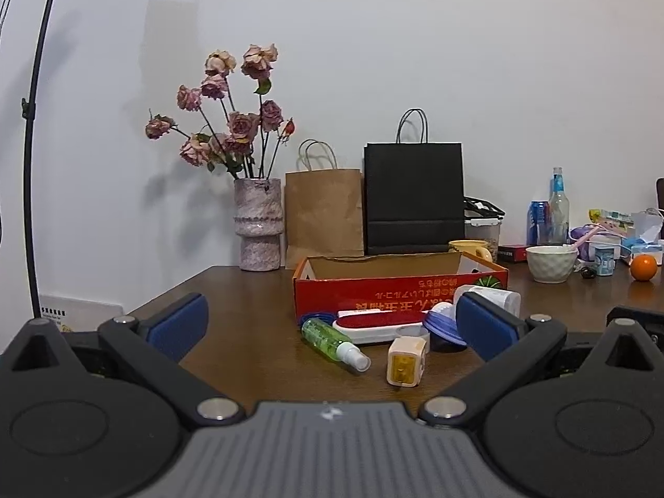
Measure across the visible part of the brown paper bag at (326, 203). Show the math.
Actual span ≈ 21.1 cm
Endpoints: (285, 204), (362, 203)
Span in pixels = √((362 − 285)² + (204 − 203)²) = 77 px
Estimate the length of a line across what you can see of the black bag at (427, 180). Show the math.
Actual span ≈ 25.7 cm
Endpoints: (364, 182), (462, 179)
Span in pixels = √((462 − 364)² + (182 − 179)²) = 98 px
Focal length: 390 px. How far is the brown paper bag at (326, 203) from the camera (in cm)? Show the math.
Distance from the camera = focal length × actual span ÷ span in pixels = 390 × 21.1 ÷ 77 = 106.9 cm
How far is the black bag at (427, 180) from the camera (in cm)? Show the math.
Distance from the camera = focal length × actual span ÷ span in pixels = 390 × 25.7 ÷ 98 = 102.3 cm
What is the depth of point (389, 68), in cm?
108.8
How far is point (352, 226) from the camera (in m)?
1.02
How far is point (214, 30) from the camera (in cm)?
110.3
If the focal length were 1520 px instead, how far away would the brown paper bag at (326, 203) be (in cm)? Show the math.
Distance from the camera = focal length × actual span ÷ span in pixels = 1520 × 21.1 ÷ 77 = 416.5 cm
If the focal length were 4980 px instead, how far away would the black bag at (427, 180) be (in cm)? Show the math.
Distance from the camera = focal length × actual span ÷ span in pixels = 4980 × 25.7 ÷ 98 = 1306.0 cm
